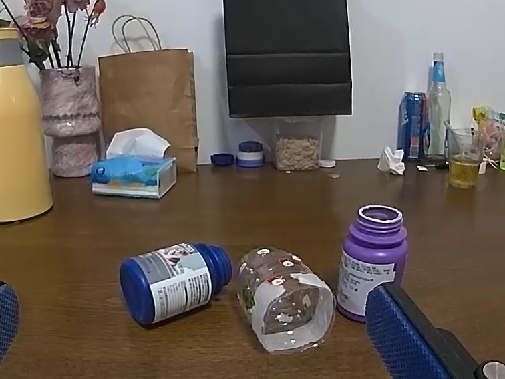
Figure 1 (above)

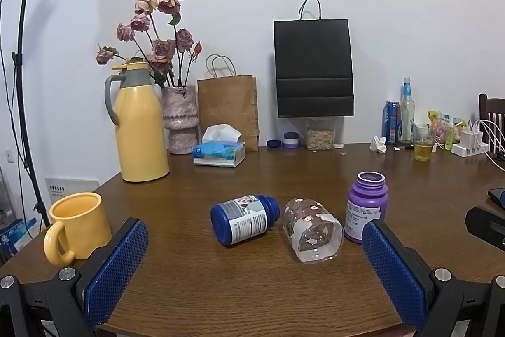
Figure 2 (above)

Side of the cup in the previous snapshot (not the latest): right.
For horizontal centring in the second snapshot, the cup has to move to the left.
